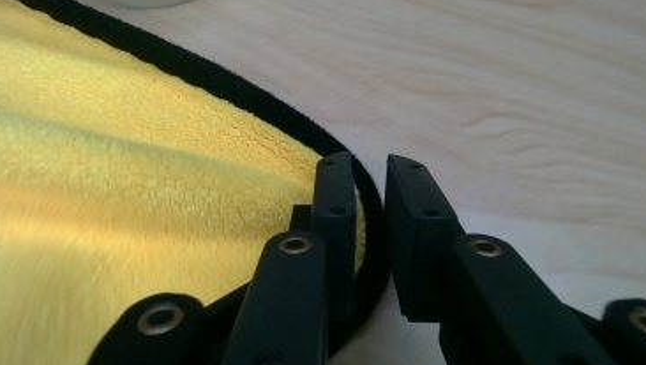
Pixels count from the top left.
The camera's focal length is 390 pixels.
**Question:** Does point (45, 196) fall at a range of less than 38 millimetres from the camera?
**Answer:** no

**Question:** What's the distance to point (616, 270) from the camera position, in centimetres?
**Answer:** It's roughly 10.8 centimetres from the lens.

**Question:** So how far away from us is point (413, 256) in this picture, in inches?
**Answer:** Its depth is about 2.9 inches.

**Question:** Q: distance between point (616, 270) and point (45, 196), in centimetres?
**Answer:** It's about 15.6 centimetres.

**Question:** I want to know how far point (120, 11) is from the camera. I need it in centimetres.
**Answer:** 14.3 centimetres, roughly.

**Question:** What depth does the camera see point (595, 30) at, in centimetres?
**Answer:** It's about 15.4 centimetres away.

